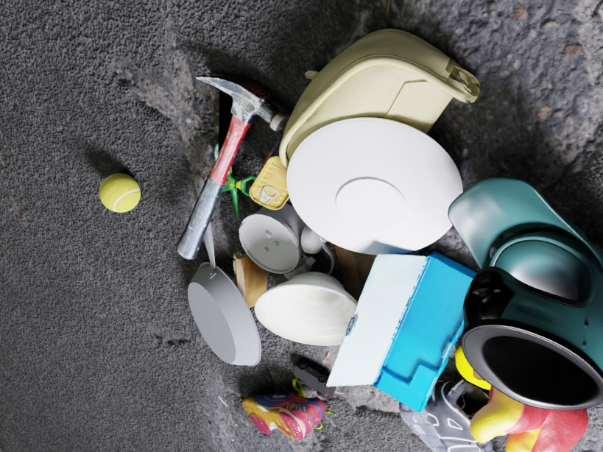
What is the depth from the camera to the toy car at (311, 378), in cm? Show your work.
Edge pixels: (295, 363), (334, 394)
True size across the view ≈ 9.1 cm
Apparent size = sqrt((334 - 295)^2 + (394 - 363)^2) = 50 px
Focal length ≈ 680 px
Depth = focal length * true size / apparent size = 680 * 9.1 / 50 = 123.8 cm
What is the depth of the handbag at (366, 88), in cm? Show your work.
Edge pixels: (284, 130), (479, 83)
True size across the view ≈ 25.0 cm
Apparent size = sqrt((479 - 284)^2 + (130 - 83)^2) = 201 px
Depth = focal length * true size / apparent size = 680 * 25.0 / 201 = 84.6 cm
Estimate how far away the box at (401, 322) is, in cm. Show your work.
Edge pixels: (436, 252), (381, 391)
True size across the view ≈ 22.0 cm
Apparent size = sqrt((436 - 381)^2 + (391 - 252)^2) = 149 px
Depth = focal length * true size / apparent size = 680 * 22.0 / 149 = 100.4 cm
